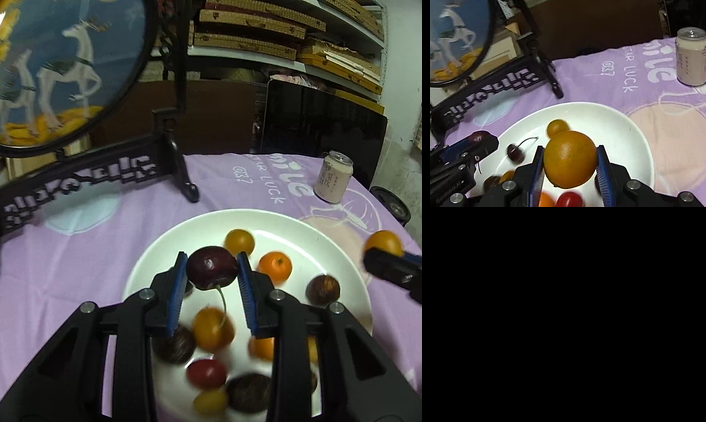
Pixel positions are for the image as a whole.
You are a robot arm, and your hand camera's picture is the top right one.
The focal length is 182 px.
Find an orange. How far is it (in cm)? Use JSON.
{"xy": [570, 159], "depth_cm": 9.8}
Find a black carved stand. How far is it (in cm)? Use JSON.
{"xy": [486, 86], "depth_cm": 41.2}
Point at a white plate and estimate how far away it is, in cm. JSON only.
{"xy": [622, 119], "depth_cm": 23.4}
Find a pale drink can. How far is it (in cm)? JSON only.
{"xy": [692, 60], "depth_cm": 23.7}
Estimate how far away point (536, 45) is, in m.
0.386
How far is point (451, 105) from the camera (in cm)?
40.8
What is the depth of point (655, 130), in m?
0.236
